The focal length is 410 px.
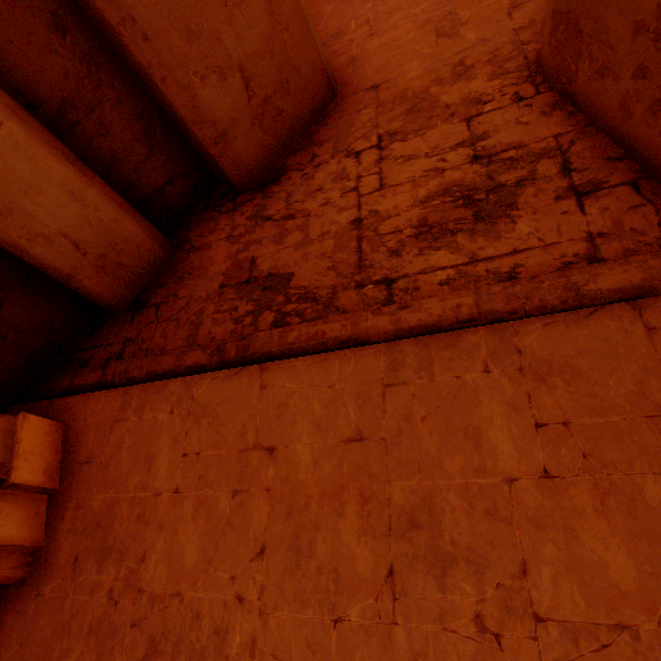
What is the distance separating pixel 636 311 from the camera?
9.25 ft

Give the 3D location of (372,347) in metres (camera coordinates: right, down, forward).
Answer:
(0.35, 0.14, 3.46)

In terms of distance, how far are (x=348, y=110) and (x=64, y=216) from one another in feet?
11.4

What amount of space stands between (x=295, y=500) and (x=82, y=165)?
383cm

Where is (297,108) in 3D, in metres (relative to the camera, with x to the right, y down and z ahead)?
(-0.41, -2.70, 5.03)

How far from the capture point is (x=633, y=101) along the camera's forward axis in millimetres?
3077

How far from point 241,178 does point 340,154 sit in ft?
4.11

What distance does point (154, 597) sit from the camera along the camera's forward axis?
317 cm

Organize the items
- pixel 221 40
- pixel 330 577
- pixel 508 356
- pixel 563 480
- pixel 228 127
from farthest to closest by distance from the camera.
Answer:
pixel 228 127
pixel 221 40
pixel 508 356
pixel 330 577
pixel 563 480

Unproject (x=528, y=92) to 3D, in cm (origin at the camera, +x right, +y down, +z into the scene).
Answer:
(192, -231, 410)

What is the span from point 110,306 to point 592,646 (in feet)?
17.5

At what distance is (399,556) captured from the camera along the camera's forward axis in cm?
266

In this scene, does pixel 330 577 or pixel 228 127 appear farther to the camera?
pixel 228 127

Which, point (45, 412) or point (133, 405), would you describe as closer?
point (133, 405)

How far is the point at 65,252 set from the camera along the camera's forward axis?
433 cm

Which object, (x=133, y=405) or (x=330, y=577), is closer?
(x=330, y=577)

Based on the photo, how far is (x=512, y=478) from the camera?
263 cm

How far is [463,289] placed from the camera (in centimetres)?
339

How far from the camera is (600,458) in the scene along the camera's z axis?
251cm

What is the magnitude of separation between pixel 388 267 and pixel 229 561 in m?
2.77

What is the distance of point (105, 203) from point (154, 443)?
2.57 metres

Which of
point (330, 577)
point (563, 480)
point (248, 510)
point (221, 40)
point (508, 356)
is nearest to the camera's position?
point (563, 480)

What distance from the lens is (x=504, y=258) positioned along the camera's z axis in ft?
11.1
